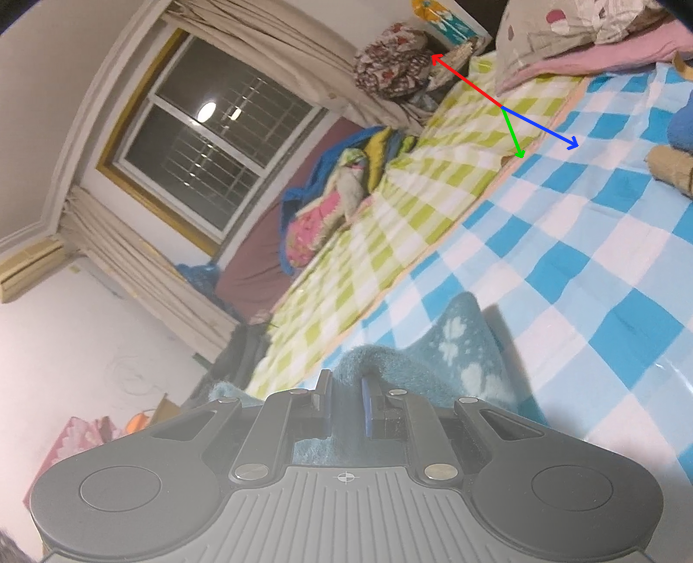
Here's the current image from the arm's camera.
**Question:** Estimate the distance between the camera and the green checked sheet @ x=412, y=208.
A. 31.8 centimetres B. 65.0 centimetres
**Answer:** B

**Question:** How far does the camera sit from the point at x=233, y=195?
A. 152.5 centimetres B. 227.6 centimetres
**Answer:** B

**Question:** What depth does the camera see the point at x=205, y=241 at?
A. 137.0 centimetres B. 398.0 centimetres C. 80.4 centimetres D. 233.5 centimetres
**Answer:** D

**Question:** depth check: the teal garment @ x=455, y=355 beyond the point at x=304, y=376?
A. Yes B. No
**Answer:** B

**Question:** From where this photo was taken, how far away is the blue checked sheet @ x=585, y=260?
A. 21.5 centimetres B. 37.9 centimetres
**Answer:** A

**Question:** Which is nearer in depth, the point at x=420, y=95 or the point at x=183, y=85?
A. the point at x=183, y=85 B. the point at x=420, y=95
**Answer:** B

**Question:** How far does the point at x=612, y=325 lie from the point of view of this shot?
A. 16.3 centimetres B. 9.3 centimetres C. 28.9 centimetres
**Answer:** A

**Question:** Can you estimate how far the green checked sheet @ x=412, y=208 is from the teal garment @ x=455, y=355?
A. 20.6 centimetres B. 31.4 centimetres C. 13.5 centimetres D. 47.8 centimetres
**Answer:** D

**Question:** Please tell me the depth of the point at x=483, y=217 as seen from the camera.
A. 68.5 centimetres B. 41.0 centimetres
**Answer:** B

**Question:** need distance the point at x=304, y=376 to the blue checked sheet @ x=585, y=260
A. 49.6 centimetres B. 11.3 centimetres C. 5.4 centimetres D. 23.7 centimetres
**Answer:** A

